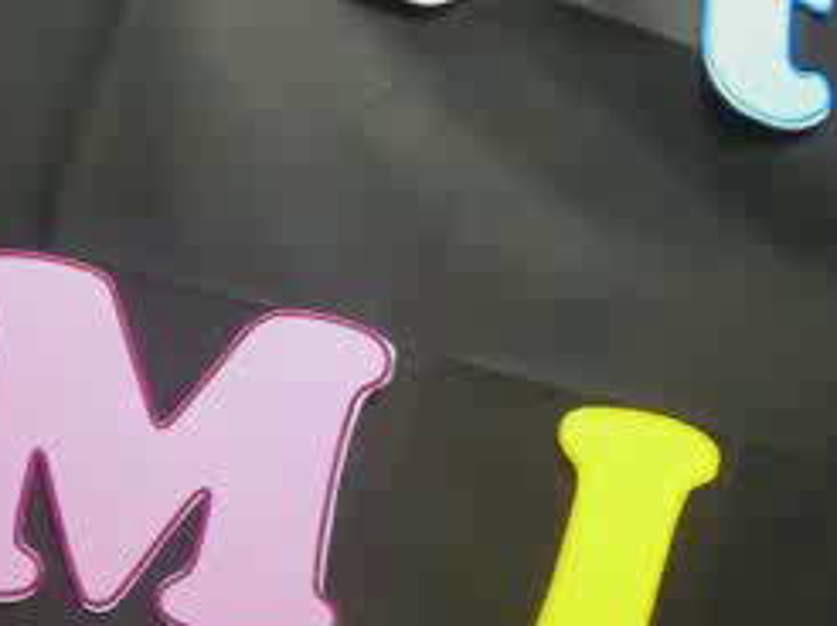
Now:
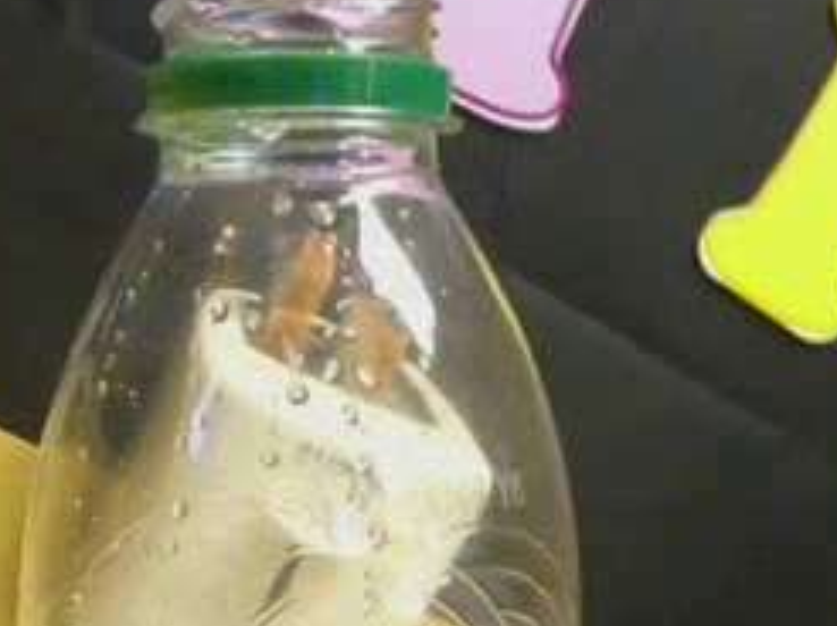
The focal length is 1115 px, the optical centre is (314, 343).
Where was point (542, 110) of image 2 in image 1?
out of view
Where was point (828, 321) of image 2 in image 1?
out of view
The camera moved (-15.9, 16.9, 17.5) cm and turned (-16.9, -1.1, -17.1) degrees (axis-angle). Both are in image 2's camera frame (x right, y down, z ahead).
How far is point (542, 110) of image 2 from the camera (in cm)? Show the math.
In image 1: out of view, so can't triangulate
Depth by eye ≈ 70.3 cm
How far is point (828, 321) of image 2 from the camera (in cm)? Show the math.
In image 1: out of view, so can't triangulate
Depth by eye ≈ 77.1 cm
